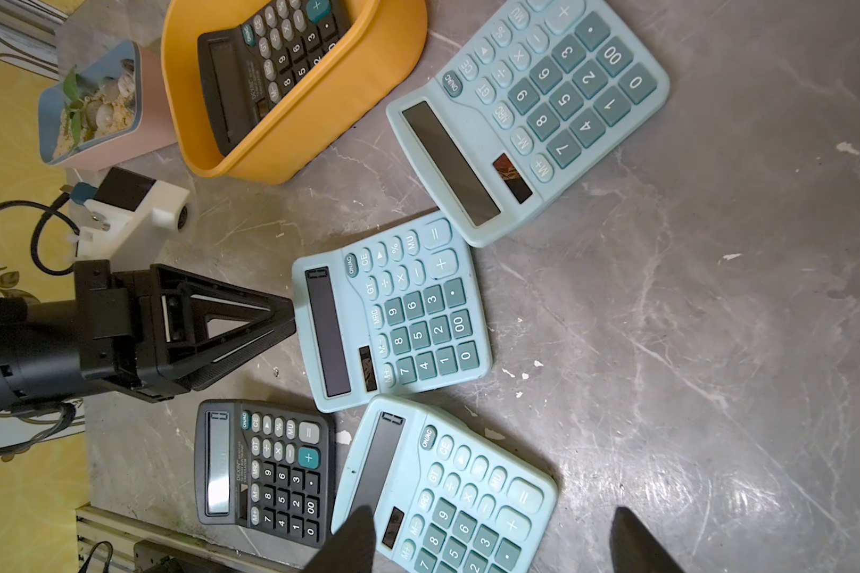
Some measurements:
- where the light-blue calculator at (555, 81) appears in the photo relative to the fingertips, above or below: above
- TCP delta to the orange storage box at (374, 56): left 8.0 cm / up 13.2 cm / forward 25.2 cm
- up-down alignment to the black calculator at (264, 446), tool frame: down 17.1 cm
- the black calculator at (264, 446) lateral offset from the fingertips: left 21.3 cm
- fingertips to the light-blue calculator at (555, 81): right 4.6 cm / up 11.3 cm / forward 20.5 cm
